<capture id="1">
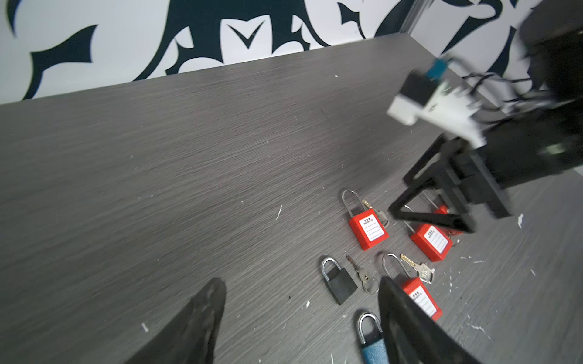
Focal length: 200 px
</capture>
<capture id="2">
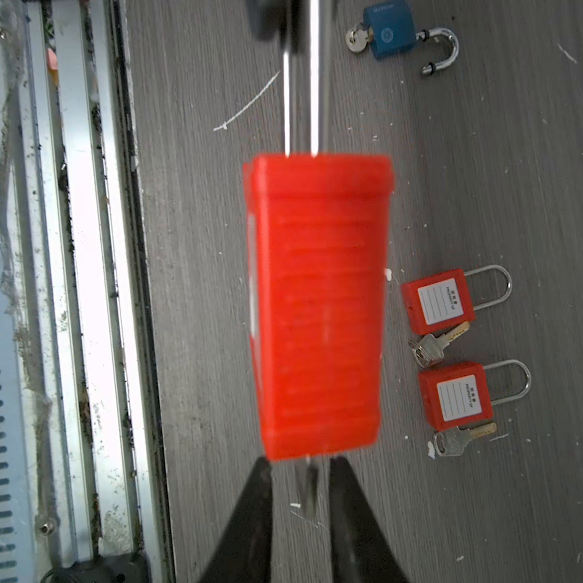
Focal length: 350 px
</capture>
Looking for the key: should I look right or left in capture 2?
right

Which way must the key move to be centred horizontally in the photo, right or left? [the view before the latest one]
left

